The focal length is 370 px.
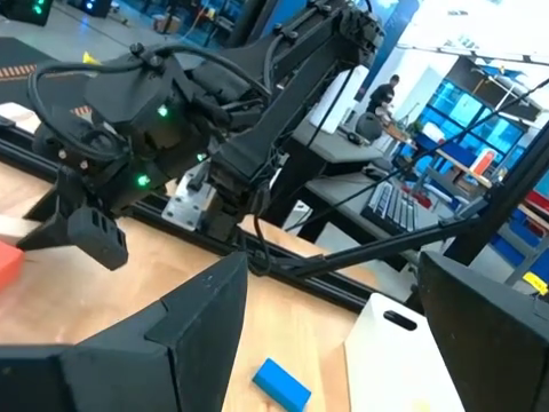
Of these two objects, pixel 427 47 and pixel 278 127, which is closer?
pixel 278 127

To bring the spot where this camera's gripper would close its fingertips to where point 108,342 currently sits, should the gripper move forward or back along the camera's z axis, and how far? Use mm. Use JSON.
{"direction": "back", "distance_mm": 49}

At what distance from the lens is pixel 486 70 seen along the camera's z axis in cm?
427.9

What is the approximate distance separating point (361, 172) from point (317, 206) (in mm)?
368

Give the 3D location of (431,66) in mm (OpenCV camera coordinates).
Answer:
(1928, -1702, 4426)

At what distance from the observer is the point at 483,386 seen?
0.238 ft

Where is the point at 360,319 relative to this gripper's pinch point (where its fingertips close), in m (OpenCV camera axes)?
(0.103, 0.136, 0.392)

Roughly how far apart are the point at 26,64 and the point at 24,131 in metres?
2.926

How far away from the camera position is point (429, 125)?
4.471m

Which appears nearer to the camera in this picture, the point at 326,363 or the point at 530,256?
the point at 326,363

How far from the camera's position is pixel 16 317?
323 mm

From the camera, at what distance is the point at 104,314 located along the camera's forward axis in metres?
0.368

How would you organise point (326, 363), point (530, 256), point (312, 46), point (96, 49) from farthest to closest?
point (96, 49), point (530, 256), point (326, 363), point (312, 46)

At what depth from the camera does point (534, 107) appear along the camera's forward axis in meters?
3.779

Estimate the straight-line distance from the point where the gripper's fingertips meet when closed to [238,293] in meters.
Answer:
0.029

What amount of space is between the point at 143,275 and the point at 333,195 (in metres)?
0.521

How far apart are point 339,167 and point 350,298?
48.0cm

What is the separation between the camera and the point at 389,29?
45.97 inches

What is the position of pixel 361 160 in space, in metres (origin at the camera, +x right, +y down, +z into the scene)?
(0.263, -0.135, 1.098)

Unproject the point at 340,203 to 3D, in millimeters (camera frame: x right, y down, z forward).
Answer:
(149, -6, 827)

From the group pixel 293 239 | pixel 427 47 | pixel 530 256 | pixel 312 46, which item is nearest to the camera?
pixel 312 46

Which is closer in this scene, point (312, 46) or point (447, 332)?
point (447, 332)

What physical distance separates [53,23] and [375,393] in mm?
4959

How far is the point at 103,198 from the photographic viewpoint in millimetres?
359

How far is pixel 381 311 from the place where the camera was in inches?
19.86

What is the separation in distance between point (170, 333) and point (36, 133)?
0.322m

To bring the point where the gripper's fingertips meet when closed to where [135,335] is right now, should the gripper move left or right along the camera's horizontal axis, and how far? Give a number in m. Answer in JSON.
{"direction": "left", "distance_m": 0.039}
